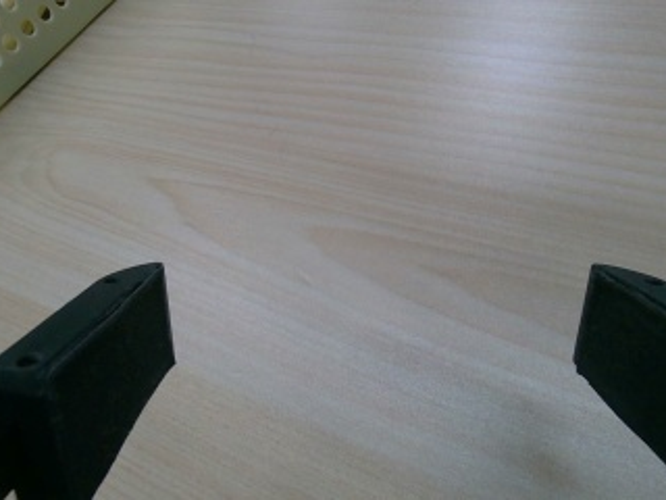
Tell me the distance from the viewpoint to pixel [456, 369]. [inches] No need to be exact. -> From the viewpoint of this photo, pixel [456, 369] is 5 in away.
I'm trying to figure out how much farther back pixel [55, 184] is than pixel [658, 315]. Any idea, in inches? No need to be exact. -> The depth of pixel [55, 184] exceeds that of pixel [658, 315] by 6 in.
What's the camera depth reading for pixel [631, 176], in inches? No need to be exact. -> The distance from the camera to pixel [631, 176] is 6 in.
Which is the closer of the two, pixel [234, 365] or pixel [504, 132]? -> Depth-wise, of pixel [234, 365] and pixel [504, 132], the nearer is pixel [234, 365].
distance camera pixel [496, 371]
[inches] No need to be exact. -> Pixel [496, 371] lies at roughly 5 in from the camera.
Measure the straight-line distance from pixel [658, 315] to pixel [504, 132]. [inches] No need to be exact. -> Measured point to point, pixel [658, 315] and pixel [504, 132] are 5 in apart.
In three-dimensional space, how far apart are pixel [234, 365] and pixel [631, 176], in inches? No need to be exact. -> The distance from pixel [234, 365] to pixel [631, 176] is 6 in.
